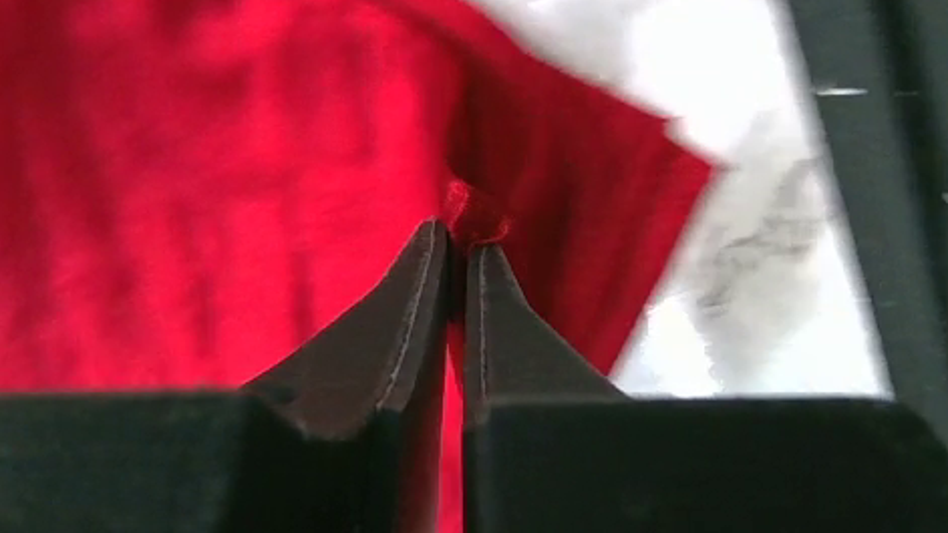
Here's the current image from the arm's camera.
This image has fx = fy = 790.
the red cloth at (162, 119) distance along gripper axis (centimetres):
6
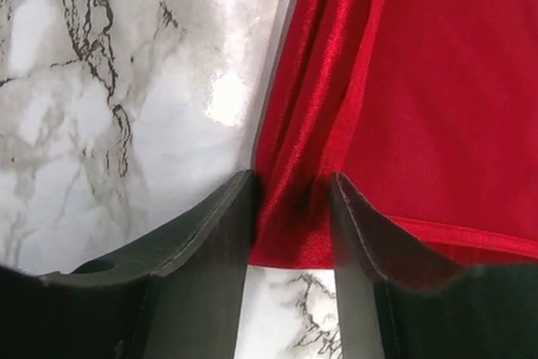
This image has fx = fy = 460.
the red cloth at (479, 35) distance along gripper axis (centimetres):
6
